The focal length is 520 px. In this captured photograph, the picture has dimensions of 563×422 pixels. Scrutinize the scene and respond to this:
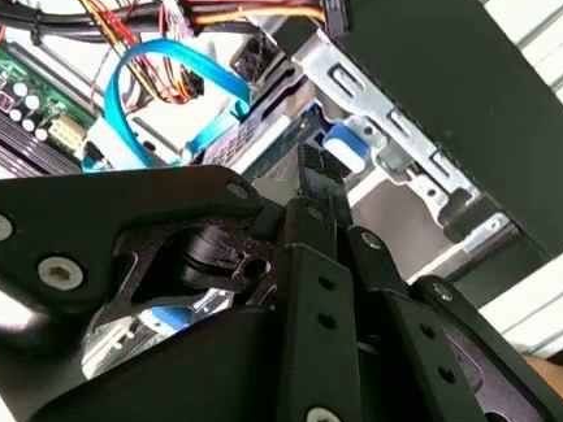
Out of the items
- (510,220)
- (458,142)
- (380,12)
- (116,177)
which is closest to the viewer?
(116,177)

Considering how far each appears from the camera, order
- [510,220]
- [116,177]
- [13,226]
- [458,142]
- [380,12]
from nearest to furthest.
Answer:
[13,226] < [116,177] < [380,12] < [458,142] < [510,220]

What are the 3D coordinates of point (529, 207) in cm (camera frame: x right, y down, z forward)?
(8.7, -0.1, 18.1)

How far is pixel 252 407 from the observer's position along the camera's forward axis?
7.2cm

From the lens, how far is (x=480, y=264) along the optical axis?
0.636 feet

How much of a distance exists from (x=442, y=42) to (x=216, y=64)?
0.098 m

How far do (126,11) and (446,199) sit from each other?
0.586 ft

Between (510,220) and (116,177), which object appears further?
(510,220)

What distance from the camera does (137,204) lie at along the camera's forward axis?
94mm

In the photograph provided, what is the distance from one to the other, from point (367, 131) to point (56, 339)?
0.447 ft

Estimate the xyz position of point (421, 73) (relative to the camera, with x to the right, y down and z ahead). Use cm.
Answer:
(4.3, -4.2, 15.7)

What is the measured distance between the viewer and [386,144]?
18.5 cm

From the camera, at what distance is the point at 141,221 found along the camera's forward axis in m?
0.091

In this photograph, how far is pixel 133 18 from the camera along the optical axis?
25.3 centimetres

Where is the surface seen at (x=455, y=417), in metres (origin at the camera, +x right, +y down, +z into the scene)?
(0.026, 0.031, 0.076)

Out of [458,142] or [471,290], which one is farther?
[471,290]

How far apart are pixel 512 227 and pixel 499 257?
12 millimetres

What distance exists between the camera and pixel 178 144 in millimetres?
344

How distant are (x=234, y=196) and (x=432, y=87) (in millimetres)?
80

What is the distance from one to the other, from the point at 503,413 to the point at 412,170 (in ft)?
0.349

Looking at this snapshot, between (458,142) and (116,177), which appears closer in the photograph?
(116,177)

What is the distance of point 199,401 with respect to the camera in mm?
68

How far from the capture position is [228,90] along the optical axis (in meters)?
0.223
